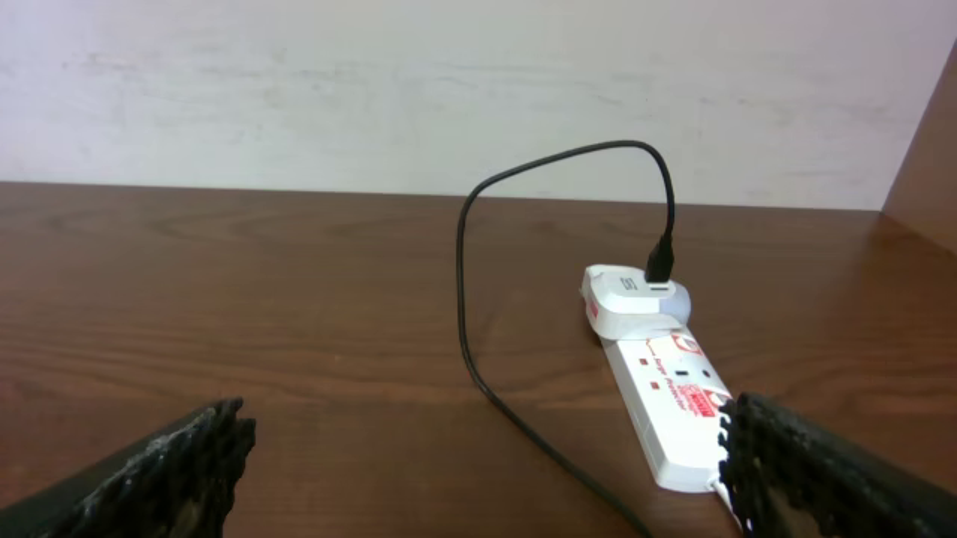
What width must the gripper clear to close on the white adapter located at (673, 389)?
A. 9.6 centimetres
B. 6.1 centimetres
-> B
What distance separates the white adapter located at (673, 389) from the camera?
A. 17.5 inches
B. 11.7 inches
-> B
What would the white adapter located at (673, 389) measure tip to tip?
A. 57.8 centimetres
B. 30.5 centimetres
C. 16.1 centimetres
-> C
